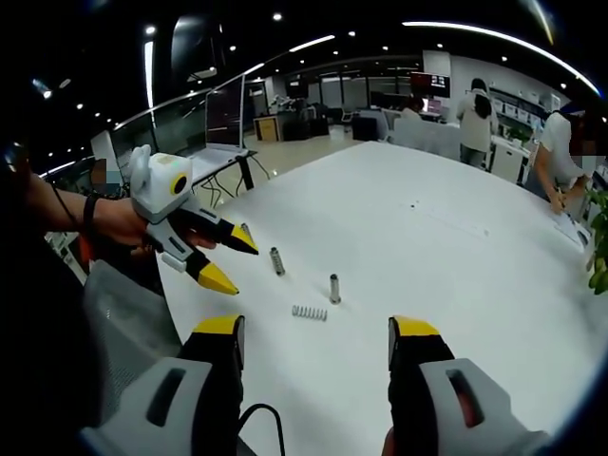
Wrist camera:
Q: The spring located at (x=309, y=313) — depth? [m] Use a full sentence.
A: Looking through the camera, the spring located at (x=309, y=313) is about 0.28 m away.
Q: How much distance separates the camera from the point at (x=195, y=146)? [m] Answer in a sentence.
A: The distance from the camera to the point at (x=195, y=146) comes out to 4.66 m.
Q: farther from camera: the point at (x=430, y=110) than the point at (x=326, y=95)?
A: No
Q: Which of the point at (x=334, y=311) or the point at (x=305, y=144) is the shorter distance from the camera? Use a full sentence.
A: Of the point at (x=334, y=311) and the point at (x=305, y=144), the one in front from the camera's view is the point at (x=334, y=311).
Q: How far is the point at (x=268, y=82) from where the picture was taken? [m] Use a full sentence.
A: The z-distance from the camera to the point at (x=268, y=82) is 4.65 m.
